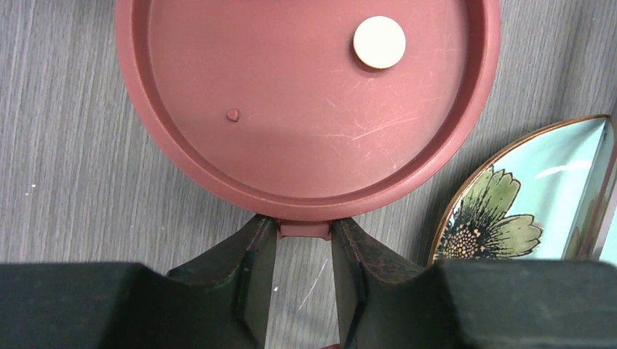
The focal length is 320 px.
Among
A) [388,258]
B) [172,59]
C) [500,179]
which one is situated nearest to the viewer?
[388,258]

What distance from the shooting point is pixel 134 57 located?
11.5cm

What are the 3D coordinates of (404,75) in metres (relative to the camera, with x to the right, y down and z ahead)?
(0.039, -0.040, 0.126)

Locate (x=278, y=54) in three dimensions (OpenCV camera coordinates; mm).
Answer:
(-12, -48, 124)

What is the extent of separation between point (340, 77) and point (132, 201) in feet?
0.488

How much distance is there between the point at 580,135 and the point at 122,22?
23.0 centimetres

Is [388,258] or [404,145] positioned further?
[404,145]

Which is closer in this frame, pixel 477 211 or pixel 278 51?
pixel 278 51

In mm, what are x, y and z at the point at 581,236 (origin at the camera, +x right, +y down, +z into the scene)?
(143, 32, 163)

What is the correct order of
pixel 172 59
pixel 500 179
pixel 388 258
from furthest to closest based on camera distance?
pixel 500 179, pixel 172 59, pixel 388 258

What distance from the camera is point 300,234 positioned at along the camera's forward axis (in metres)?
0.133

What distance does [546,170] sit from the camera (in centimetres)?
18.3

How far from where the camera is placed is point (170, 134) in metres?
0.119

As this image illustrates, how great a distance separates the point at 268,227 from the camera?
0.379ft

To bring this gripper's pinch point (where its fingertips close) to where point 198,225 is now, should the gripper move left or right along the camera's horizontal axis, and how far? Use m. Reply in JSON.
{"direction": "left", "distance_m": 0.066}

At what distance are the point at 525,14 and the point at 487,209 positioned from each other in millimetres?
120

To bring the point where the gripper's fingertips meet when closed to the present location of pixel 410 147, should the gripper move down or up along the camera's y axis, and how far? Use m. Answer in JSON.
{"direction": "up", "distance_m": 0.029}

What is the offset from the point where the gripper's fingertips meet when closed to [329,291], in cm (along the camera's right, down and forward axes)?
(1.6, 5.5, 4.9)

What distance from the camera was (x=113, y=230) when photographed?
0.636ft

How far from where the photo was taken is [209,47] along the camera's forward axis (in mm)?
123

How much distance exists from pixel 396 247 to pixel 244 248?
5.07 inches

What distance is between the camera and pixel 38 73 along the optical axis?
18.7cm

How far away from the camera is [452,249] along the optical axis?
0.593 ft

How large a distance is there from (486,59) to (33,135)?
0.810ft

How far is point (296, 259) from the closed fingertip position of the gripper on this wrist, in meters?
0.058

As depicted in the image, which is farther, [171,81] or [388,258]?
[171,81]

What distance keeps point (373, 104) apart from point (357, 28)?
3.0 centimetres
